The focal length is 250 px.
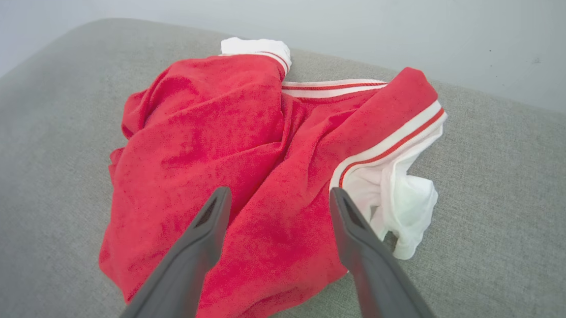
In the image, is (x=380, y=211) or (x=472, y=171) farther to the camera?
(x=472, y=171)

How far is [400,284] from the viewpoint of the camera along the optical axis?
0.222 ft

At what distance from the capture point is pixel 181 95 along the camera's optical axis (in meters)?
0.198

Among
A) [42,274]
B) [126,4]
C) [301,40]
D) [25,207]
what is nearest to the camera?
[42,274]

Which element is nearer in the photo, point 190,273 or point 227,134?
point 190,273

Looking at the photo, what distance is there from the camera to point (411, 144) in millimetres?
174

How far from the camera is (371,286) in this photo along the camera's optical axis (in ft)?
0.229

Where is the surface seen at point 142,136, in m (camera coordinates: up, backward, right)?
(0.014, -0.161, -0.092)

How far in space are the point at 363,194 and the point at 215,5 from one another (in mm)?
598

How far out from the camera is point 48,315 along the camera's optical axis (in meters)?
0.185

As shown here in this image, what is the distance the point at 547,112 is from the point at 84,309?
0.458 metres

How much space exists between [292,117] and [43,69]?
0.477 metres

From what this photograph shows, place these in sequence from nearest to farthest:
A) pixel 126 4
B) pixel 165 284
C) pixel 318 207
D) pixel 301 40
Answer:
pixel 165 284
pixel 318 207
pixel 301 40
pixel 126 4

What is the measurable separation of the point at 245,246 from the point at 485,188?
0.194 m

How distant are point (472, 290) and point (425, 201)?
65 millimetres

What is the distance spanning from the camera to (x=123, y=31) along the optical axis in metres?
0.450

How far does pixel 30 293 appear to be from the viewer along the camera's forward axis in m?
0.196

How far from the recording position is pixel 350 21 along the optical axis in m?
0.458

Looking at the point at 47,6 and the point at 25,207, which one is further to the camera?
the point at 47,6

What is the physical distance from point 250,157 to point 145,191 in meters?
0.068

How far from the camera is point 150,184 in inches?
6.10

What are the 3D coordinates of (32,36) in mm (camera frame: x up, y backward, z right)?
(403, -753, -821)

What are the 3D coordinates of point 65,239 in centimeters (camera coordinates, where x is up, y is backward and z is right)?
(-7.2, -21.5, -19.3)
